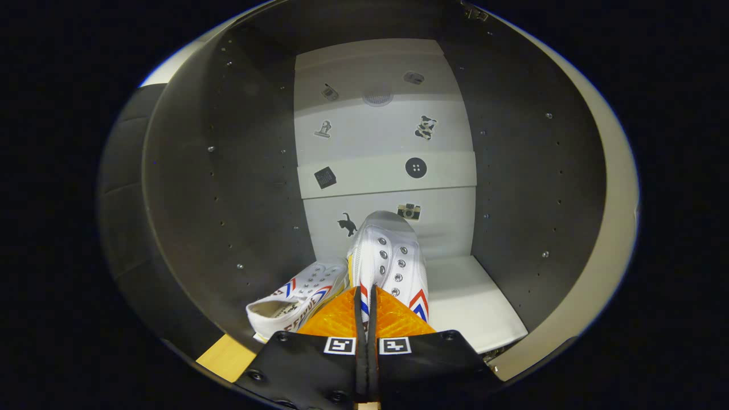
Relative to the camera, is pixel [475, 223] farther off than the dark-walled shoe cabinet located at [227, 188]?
Yes.

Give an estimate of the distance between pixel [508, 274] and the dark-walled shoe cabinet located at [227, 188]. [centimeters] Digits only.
38.9

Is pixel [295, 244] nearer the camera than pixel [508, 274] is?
No.

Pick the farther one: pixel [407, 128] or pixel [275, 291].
pixel [407, 128]

